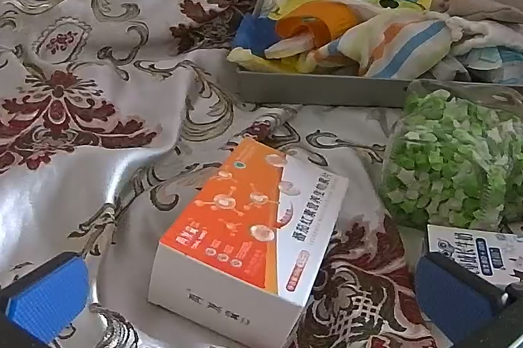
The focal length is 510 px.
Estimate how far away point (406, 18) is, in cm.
46.5
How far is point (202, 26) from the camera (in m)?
0.574
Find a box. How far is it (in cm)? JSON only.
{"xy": [240, 256], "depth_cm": 24.1}
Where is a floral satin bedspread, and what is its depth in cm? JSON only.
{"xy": [25, 100], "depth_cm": 40.5}
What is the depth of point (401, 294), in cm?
27.5
